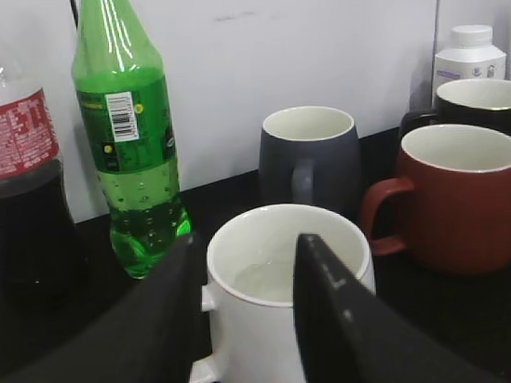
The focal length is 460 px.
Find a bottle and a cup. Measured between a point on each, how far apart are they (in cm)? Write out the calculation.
Bottle: pixel (118, 76), depth ~ 29.3 cm
Cup: pixel (457, 188), depth ~ 29.7 cm
Difference across the image ~ 22.9 cm
Depth difference = 29.7 - 29.3 = 0.4 cm
Straight-line distance = sqrt(difference across the image**2 + depth difference**2) = sqrt(22.9**2 + 0.4**2) = 22.9 cm
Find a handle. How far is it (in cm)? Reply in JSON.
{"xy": [387, 188], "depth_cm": 32.0}
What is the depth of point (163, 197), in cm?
33.7
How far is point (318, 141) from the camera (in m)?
0.352
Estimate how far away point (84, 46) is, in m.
0.295
